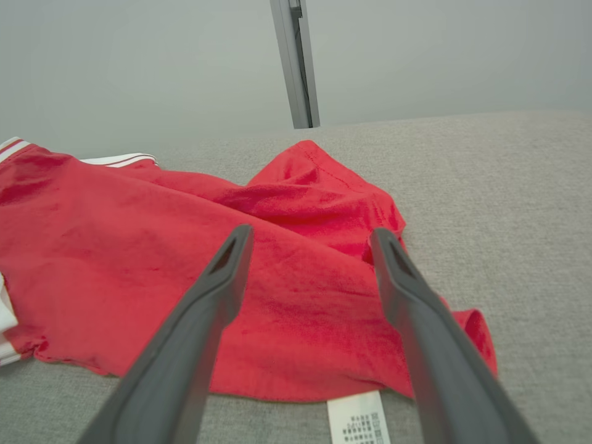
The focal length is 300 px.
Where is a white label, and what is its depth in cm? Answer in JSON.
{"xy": [359, 419], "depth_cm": 13.3}
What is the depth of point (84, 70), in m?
0.67
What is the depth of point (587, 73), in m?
0.56
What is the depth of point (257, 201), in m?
0.21
